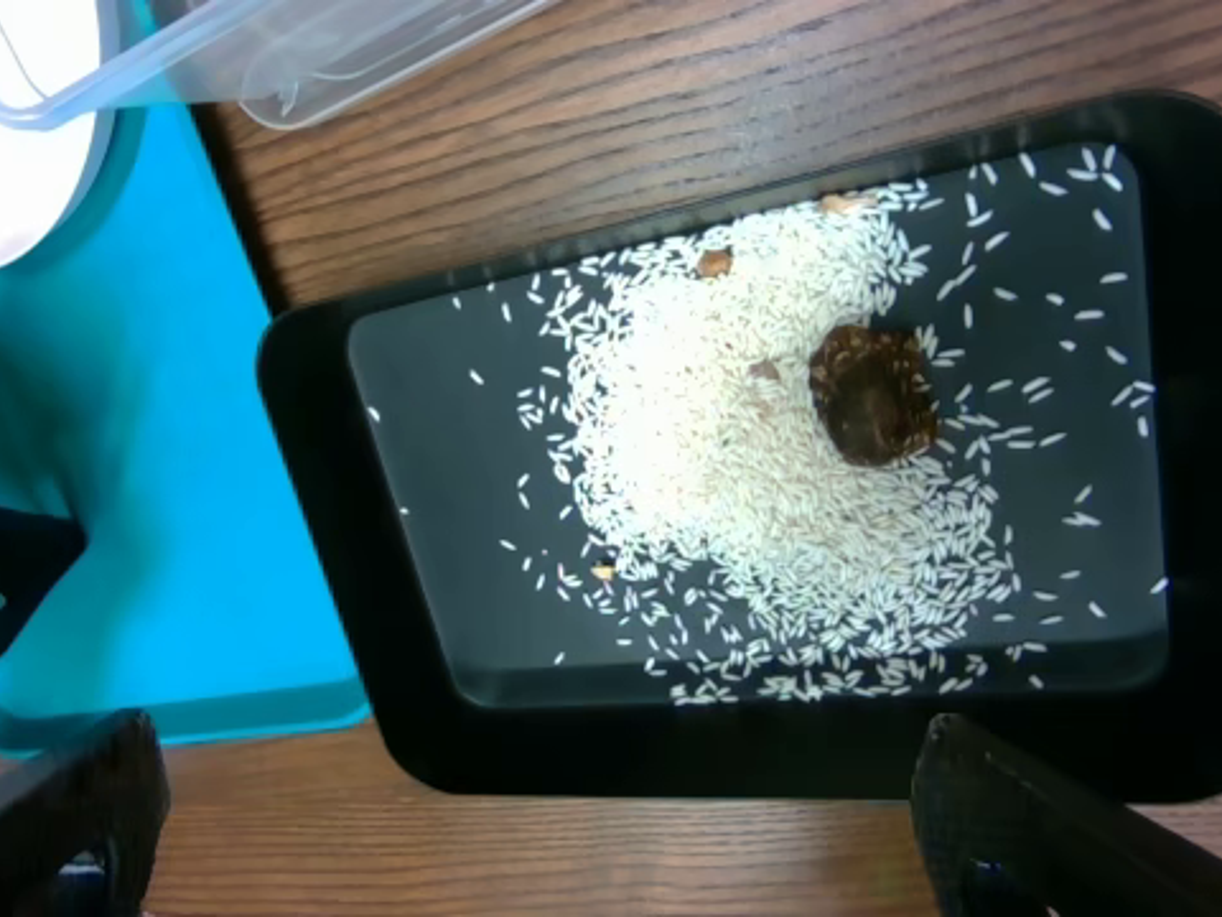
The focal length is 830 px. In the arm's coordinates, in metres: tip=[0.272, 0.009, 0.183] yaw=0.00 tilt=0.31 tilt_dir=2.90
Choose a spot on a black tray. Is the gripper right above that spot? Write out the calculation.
Black tray: at (1149, 711)
Going straight down, the gripper lands at: (716, 371)
Offset right in the picture ~ 0.137 m
Offset up in the picture ~ -0.092 m
Picture right, in the arm's axes = (cos(yaw), sin(yaw)) = (cos(0.00), sin(0.00)) = (1.000, 0.000)
Picture up, in the arm's axes = (-sin(yaw), cos(yaw)) = (0.000, 1.000)
Move = offset right * picture right + offset up * picture up = 0.137 * (1.000, 0.000) + (-0.092) * (0.000, 1.000) = (0.137, -0.092) m
New position = tip + move = (0.272, 0.009) + (0.137, -0.092) = (0.409, -0.083) m
Distance to move = sqrt(0.137**2 + (-0.092)**2) = 0.165 m
Lined up (within 0.02 m)? 0.165 >= 0.02, so no
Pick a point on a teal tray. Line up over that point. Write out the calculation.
Teal tray: at (80, 352)
Going straight down, the gripper lands at: (716, 371)
Offset right in the picture ~ -0.265 m
Offset up in the picture ~ -0.016 m (as if seen from straight overhead; perspective puts the point's pixel above the landing spot)
Picture right, in the arm's axes = (cos(yaw), sin(yaw)) = (cos(0.00), sin(0.00)) = (1.000, 0.000)
Picture up, in the arm's axes = (-sin(yaw), cos(yaw)) = (0.000, 1.000)
Move = offset right * picture right + offset up * picture up = -0.265 * (1.000, 0.000) + (-0.016) * (0.000, 1.000) = (-0.265, -0.016) m
New position = tip + move = (0.272, 0.009) + (-0.265, -0.016) = (0.007, -0.007) m
Distance to move = sqrt((-0.265)**2 + (-0.016)**2) = 0.265 m
Lined up before the move (within 0.02 m)? 0.265 >= 0.02, so no
